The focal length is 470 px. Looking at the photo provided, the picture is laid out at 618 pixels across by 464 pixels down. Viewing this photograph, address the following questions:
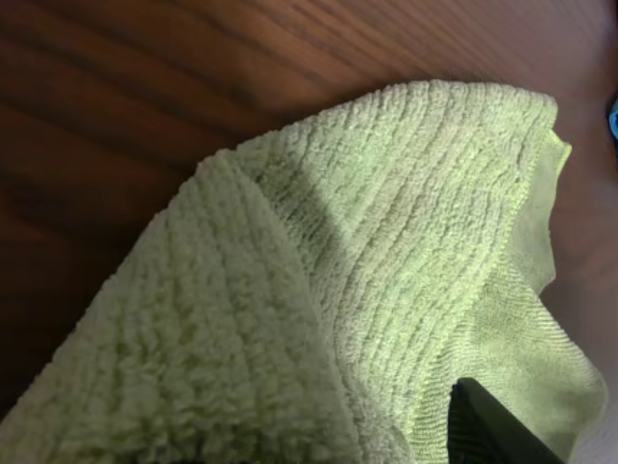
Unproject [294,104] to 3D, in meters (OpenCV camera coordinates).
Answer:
(-0.004, -0.040, 0.147)

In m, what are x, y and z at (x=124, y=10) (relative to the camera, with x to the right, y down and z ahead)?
(-0.043, -0.052, 0.113)

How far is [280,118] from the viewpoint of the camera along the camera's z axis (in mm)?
142

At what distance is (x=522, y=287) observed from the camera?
191 millimetres

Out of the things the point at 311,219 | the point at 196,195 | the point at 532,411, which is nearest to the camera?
the point at 196,195

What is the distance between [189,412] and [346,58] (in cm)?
13.3

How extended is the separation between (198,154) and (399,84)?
0.268ft

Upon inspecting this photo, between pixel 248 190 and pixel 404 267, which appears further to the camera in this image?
pixel 404 267

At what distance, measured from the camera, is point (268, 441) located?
6.7 centimetres

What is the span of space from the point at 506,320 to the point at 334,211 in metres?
0.101

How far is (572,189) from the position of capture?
1.036 feet

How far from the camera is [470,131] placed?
0.179m

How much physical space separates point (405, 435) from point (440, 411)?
21 mm

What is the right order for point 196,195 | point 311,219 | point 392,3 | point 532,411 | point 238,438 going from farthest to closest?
point 532,411, point 392,3, point 311,219, point 196,195, point 238,438

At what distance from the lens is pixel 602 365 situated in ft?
1.128

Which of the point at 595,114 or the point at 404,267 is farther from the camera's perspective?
the point at 595,114

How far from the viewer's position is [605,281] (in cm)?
35.9

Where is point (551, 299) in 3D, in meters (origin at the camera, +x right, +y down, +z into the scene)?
(0.151, 0.042, 0.279)

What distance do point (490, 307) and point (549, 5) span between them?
23.5 centimetres

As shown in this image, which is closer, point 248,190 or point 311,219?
point 248,190

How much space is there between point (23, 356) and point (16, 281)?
0.015 meters

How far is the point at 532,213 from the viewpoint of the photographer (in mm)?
246

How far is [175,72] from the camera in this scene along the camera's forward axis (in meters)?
0.121
